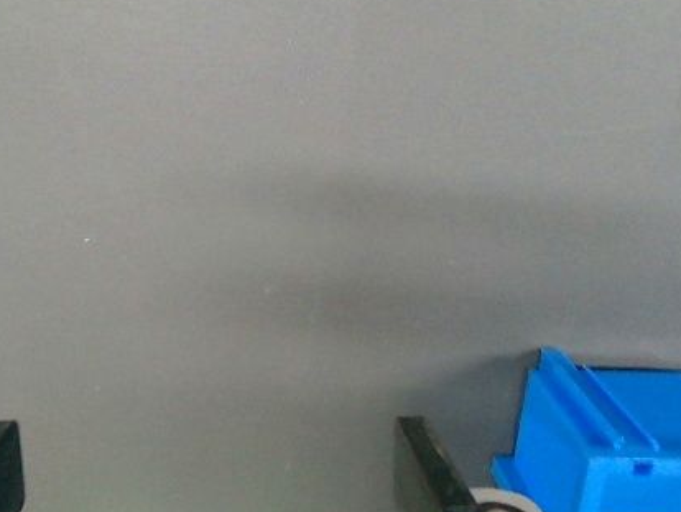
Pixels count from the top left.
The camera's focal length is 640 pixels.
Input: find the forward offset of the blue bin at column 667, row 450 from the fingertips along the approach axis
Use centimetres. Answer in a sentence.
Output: For the fingertips to be even with the blue bin at column 667, row 450, the arm must advance 26.4 cm.
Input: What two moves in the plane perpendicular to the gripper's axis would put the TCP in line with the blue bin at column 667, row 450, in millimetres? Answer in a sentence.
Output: To line the gripper up with the blue bin at column 667, row 450 in its own frame, it should move 299 mm right and 121 mm down.
